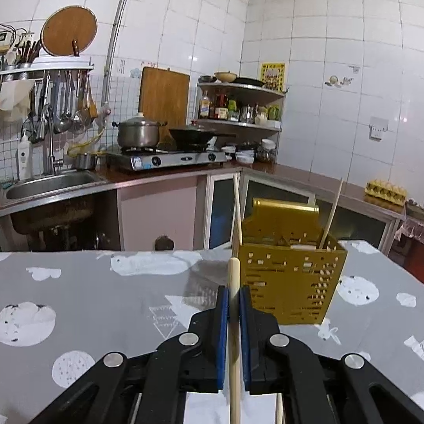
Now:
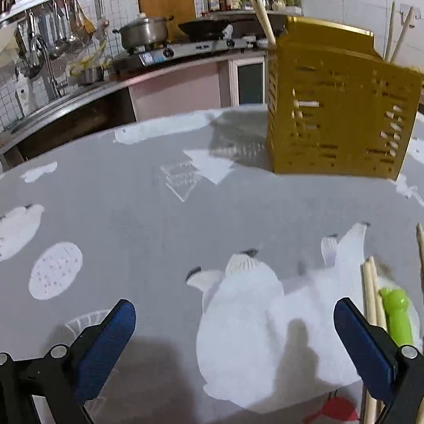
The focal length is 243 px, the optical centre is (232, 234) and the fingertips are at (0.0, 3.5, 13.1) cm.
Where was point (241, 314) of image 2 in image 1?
[199, 412]
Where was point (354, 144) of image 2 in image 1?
[287, 305]
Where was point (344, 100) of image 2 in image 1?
[282, 279]
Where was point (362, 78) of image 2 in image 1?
[296, 263]
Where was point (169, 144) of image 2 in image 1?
[153, 283]
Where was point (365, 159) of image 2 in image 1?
[295, 314]
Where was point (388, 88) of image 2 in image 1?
[316, 267]
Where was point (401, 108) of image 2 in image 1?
[325, 279]
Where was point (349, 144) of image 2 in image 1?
[283, 306]
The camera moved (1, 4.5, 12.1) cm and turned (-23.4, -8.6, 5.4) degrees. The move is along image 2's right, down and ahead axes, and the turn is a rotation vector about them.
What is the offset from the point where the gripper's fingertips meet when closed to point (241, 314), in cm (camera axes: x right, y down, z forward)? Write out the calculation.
Same point in image 1: (199, 412)
Lens distortion: too large to triangulate
Depth ≈ 14.2 cm
Right of the camera ≈ 0.5 cm
Down from the camera ≈ 4.9 cm
Offset = (right, down, depth) − fingertips = (0.5, 4.9, 14.2) − (0.0, 3.5, 13.1) = (0.5, 1.4, 1.1) cm
Between the fingers? maybe
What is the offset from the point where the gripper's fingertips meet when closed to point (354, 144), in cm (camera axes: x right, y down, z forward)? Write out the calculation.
Same point in image 1: (287, 305)
Lens distortion: too large to triangulate
Depth ≈ 20.7 cm
Right of the camera ≈ 12.0 cm
Down from the camera ≈ -8.9 cm
Offset = (right, down, depth) − fingertips = (12.0, -8.9, 20.7) − (0.0, 3.5, 13.1) = (12.0, -12.4, 7.6) cm
Between the fingers? no
